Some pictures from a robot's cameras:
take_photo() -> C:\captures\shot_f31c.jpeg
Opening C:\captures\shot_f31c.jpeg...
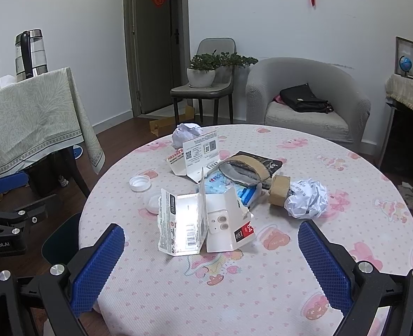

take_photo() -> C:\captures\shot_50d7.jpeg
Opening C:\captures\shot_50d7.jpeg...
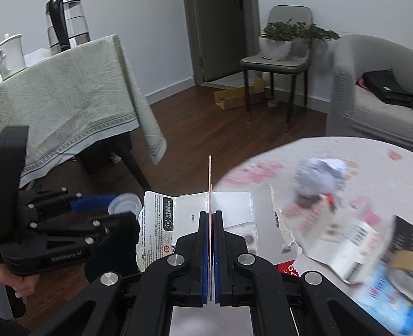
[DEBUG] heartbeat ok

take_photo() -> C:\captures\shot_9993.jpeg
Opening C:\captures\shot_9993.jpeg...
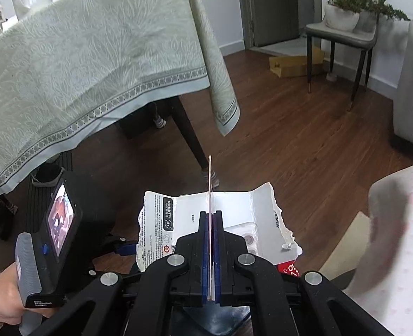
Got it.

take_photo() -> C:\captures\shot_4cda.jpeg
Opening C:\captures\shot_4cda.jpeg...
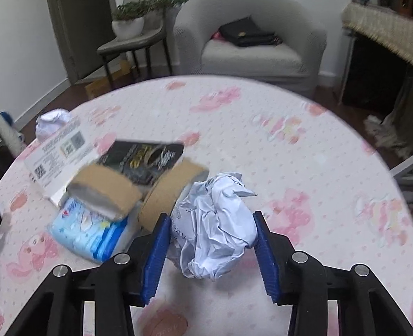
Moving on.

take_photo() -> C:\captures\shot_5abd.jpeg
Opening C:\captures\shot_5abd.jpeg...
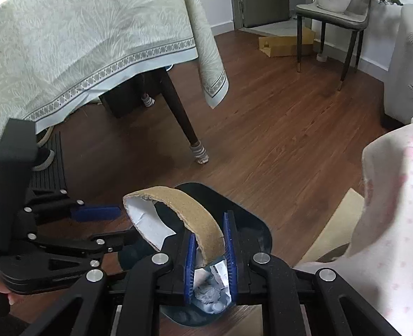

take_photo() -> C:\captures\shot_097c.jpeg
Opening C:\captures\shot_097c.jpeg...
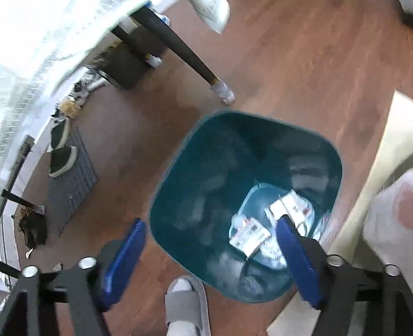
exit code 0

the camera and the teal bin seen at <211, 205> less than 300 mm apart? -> No
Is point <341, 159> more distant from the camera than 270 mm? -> No
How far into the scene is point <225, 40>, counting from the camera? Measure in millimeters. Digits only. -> 857
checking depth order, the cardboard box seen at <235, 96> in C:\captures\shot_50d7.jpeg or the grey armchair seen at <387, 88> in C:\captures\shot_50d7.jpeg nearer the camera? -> grey armchair
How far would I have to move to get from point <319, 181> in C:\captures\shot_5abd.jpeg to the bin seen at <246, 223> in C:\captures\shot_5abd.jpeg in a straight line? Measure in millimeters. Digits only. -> 447
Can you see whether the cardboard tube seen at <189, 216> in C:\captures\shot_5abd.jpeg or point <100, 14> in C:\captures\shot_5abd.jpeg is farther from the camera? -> point <100, 14> in C:\captures\shot_5abd.jpeg
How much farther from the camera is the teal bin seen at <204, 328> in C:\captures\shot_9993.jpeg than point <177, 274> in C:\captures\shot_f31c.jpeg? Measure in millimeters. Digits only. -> 286
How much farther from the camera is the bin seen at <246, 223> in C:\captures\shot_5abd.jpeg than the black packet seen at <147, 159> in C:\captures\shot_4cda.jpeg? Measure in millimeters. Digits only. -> 215
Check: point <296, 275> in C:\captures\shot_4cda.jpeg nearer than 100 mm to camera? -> Yes
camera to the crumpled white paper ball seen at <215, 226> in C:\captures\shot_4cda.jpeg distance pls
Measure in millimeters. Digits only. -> 104
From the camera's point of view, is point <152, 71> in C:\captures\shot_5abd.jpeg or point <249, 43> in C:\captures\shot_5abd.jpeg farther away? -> point <249, 43> in C:\captures\shot_5abd.jpeg
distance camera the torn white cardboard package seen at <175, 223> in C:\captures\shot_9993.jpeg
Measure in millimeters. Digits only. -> 141
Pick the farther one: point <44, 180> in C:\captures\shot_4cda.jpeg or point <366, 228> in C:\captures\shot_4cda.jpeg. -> point <44, 180> in C:\captures\shot_4cda.jpeg
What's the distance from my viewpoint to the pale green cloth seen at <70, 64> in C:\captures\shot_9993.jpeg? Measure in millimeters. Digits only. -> 297
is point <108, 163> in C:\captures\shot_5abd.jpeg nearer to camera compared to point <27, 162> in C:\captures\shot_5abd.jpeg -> No
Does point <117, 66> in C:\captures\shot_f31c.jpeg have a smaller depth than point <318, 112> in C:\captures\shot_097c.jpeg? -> No
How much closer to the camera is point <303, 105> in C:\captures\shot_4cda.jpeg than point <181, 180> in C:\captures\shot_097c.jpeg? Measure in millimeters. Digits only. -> 82
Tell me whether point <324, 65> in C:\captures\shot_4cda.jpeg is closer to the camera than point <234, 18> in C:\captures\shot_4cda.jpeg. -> No
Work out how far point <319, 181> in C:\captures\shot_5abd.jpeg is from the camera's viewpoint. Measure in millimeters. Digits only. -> 694
